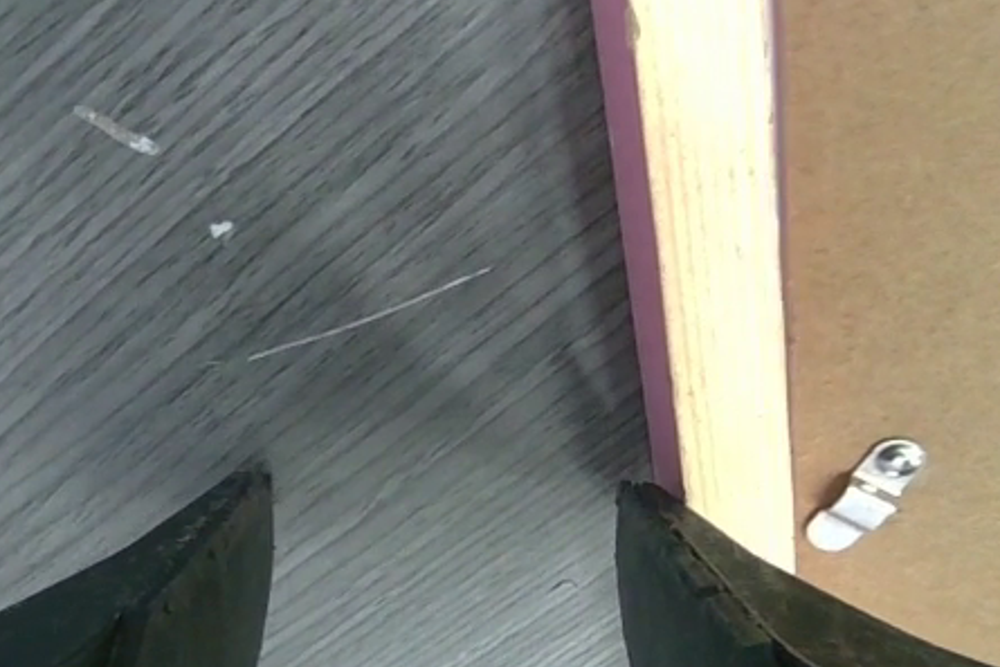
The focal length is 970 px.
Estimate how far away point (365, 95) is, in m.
0.124
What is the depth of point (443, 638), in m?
0.169
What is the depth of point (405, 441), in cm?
14.9
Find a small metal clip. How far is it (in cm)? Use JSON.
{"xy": [891, 463], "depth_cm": 16.0}
